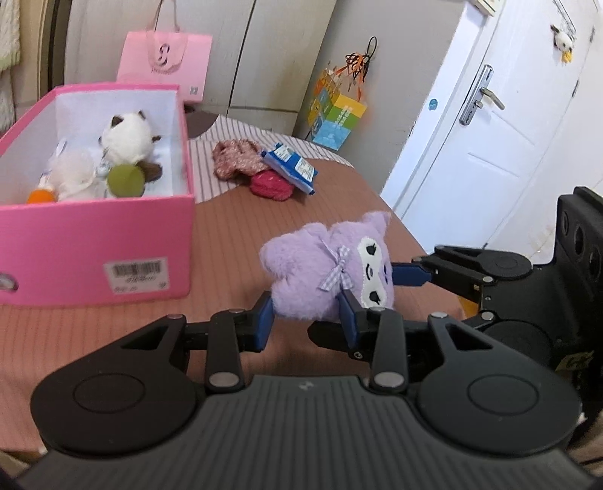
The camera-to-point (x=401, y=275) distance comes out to 0.210 metres.
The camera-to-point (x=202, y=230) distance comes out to 0.299 metres.
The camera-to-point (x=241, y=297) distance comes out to 0.251 metres.
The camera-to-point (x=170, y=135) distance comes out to 0.372 metres.
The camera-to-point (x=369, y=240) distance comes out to 0.194 metres.
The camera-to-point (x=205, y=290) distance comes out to 0.244 metres.
